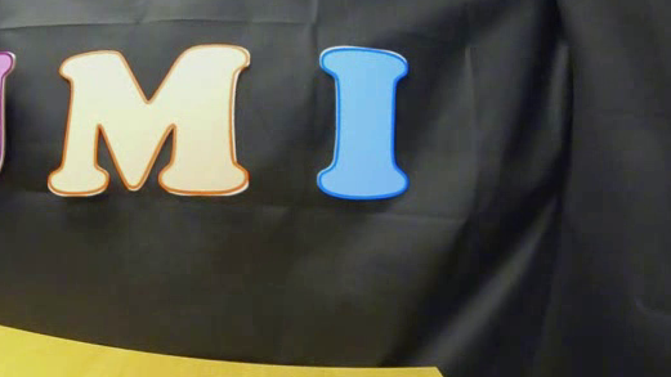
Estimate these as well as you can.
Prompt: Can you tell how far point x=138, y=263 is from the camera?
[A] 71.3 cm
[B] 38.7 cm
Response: [A]

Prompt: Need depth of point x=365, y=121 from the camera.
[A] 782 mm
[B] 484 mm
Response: [A]

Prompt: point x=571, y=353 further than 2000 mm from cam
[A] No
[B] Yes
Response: [A]

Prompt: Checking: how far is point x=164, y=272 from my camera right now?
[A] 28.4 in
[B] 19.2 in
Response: [A]

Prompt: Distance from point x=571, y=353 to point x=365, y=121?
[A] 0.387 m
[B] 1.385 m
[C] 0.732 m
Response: [C]

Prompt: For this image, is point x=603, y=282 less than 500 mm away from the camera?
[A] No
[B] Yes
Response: [A]

